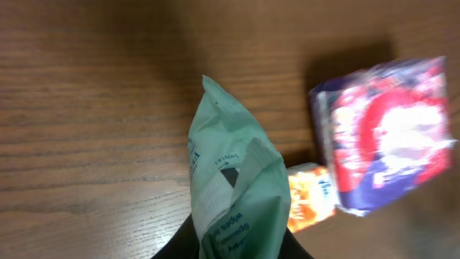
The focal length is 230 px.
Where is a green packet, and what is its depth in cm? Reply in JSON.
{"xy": [238, 175], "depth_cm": 6.7}
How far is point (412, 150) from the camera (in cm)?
20.6
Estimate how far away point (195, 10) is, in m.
0.194
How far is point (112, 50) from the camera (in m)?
0.176
